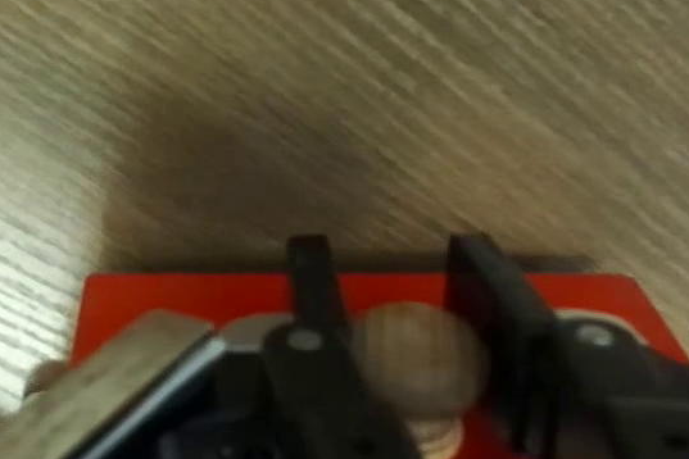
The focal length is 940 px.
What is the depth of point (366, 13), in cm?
17.9
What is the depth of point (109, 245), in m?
0.21
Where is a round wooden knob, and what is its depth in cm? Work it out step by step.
Pixel: (418, 360)
Edge pixels: (381, 305), (463, 414)
Size in pixels = sqrt((463 - 381)**2 + (414 - 305)**2) = 136 px
Physical size ~ 2.1 cm
Distance from the camera = focal length * physical size / size in pixels = 940 * 2.1 / 136 = 14.5 cm
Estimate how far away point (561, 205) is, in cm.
20.2
